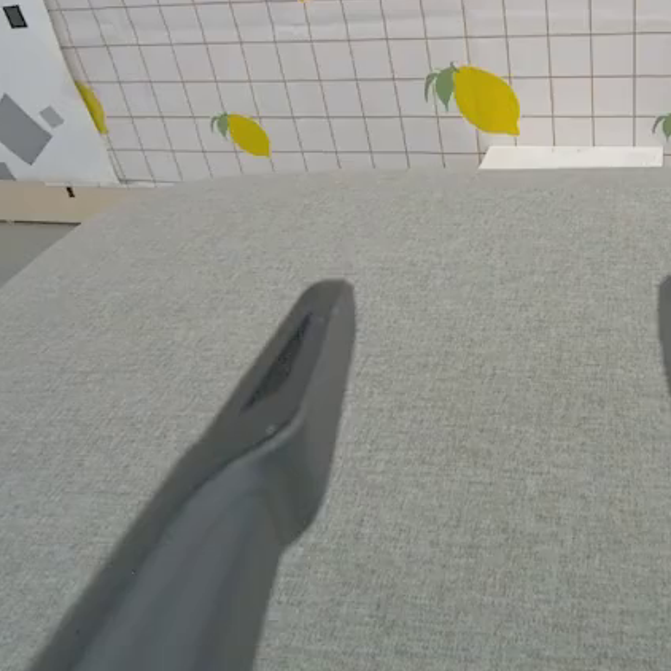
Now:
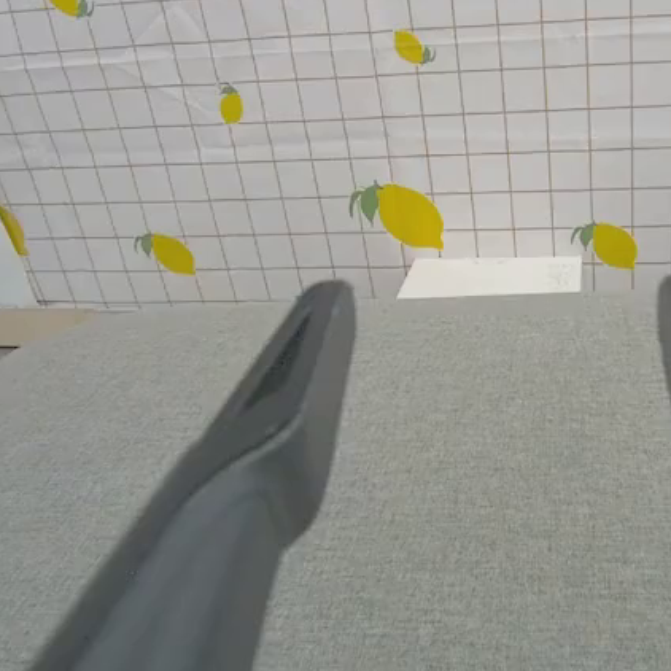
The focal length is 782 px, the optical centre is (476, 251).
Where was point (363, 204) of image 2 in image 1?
[438, 87]
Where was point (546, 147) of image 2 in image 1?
[632, 28]
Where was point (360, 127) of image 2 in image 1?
[437, 5]
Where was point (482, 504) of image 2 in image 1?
[580, 364]
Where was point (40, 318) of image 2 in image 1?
[120, 197]
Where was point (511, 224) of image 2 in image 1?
[591, 111]
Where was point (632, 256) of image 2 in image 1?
out of view
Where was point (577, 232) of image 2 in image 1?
[660, 121]
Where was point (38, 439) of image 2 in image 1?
[128, 290]
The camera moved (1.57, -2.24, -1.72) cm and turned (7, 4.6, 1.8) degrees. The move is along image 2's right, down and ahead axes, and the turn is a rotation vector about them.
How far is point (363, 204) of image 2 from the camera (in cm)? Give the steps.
In image 1: (438, 87)
Lens distortion: small
Without the rotation = (438, 87) rotated by (-7, -4.6, -1.8) degrees = (372, 186)
Parallax in y = 186 - 204 = -18 px
Pixels from centre = 186 - 251 = -65 px
Depth = (focal length * move down - pixels from centre * move ahead) / parallax = (782 * (-2.24) - (-65) * (-1.72)) / (-18) = (-1751.68 - 111.8) / (-18) = -1863.48 / (-18) = 103.5 cm
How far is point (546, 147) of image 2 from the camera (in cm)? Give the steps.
In image 1: (632, 28)
Lens distortion: small
Without the rotation = (632, 28) rotated by (-7, -4.6, -1.8) degrees = (559, 127)
Parallax in y = 127 - 147 = -20 px
Pixels from centre = 127 - 251 = -124 px
Depth = (focal length * move down - pixels from centre * move ahead) / parallax = (782 * (-2.24) - (-124) * (-1.72)) / (-20) = (-1751.68 - 213.28) / (-20) = -1964.96 / (-20) = 98.2 cm
